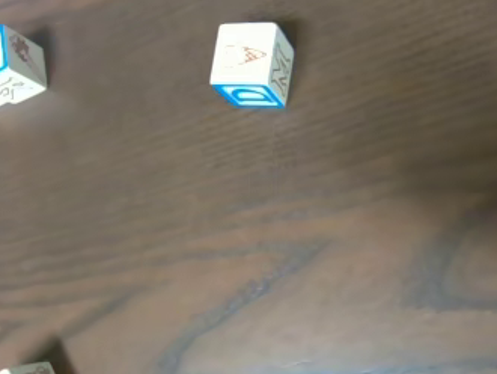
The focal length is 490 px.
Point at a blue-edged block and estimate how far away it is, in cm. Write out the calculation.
Position in the image: (253, 64)
Opposite edges: (252, 23), (252, 107)
Apparent size = 107 - 23 = 84 px
Actual size: about 4.0 cm
Distance = focal length * actual size / apparent size = 490 * 4.0 / 84 = 23.3 cm
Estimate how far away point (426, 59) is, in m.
0.230
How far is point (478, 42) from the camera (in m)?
0.223
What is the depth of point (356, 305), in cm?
22.9
